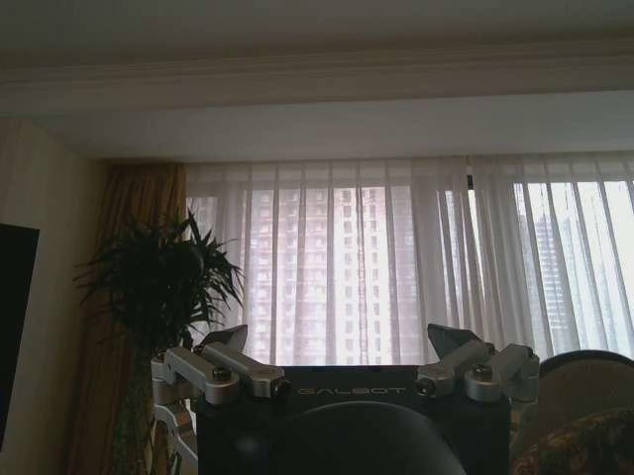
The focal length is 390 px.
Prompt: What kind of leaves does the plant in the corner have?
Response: Long, narrow, pointed leaves

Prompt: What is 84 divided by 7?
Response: 12

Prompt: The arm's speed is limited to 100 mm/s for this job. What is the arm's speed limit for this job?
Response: 100 mm/s

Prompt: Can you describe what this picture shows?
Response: A dim room with sheer curtains over bright windows, a leafy plant on the left, and dark and silver robot equipment in the foreground, with tall buildings visible outside.

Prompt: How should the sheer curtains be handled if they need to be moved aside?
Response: Grip the fabric gently and slide it sideways without tugging, so it doesn't tear or snag.

Prompt: So how far away from us is the point at (601, 284) in this picture (feet)?
Response: 7.8 feet

Prompt: how much further back is the point at (509, 235) compared to the point at (110, 451)
Give it in feet.
Response: 1.3 feet

Prompt: which one closer to camera, the tall plant at (164, 286) or the point at (353, 230)?
Response: the tall plant at (164, 286)

